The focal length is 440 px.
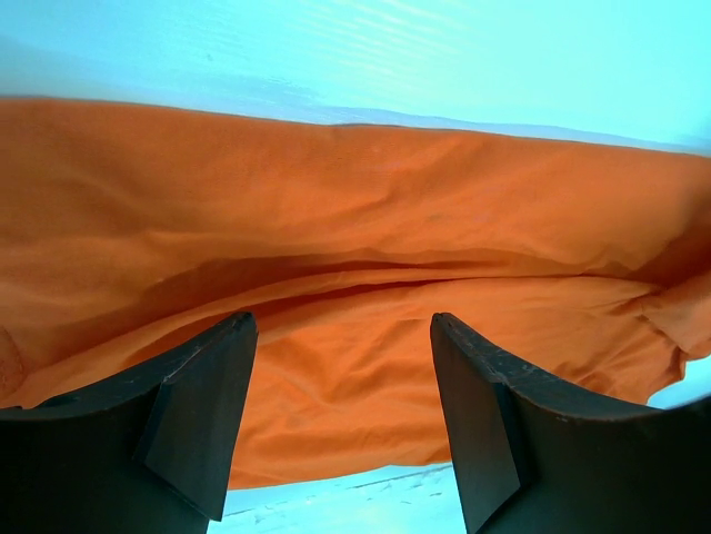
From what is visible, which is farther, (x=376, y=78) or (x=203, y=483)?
(x=376, y=78)

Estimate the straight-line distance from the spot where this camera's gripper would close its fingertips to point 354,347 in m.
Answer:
0.103

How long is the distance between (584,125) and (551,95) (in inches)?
1.18

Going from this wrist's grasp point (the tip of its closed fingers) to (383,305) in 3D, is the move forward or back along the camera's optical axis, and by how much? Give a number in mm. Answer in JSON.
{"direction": "forward", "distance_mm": 72}

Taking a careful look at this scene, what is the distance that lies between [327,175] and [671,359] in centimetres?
43.1

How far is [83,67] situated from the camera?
12.5cm

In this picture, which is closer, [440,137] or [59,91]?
[59,91]

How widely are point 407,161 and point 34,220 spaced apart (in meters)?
0.136

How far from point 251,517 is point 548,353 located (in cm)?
26.5

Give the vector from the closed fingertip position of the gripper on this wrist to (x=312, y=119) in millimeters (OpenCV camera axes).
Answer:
(-11, -72, 9)

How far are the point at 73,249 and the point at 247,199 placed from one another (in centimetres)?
6.3

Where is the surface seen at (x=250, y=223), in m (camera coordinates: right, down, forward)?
(-0.043, -0.020, 0.174)

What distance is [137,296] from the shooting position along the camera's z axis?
175mm

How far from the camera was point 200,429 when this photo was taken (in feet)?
0.325

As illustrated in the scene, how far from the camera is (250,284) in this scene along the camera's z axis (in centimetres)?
19.1

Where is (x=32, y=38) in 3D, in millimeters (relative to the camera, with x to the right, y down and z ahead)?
(-89, -64, 117)

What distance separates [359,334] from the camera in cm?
24.3

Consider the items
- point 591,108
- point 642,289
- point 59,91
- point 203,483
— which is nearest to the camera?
point 203,483

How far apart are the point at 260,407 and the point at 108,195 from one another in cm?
15.2

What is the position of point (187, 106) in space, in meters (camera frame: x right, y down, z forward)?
(-0.056, -0.055, 0.141)

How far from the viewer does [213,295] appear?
0.617ft

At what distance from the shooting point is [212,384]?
0.107m

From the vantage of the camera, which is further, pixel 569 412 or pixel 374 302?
pixel 374 302

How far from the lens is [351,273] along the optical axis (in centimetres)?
20.8

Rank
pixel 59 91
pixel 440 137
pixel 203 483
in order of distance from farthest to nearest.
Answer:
pixel 440 137, pixel 59 91, pixel 203 483

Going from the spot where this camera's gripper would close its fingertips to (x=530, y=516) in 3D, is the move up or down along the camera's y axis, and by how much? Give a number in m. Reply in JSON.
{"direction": "down", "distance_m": 0.024}

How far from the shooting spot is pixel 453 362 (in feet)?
0.388
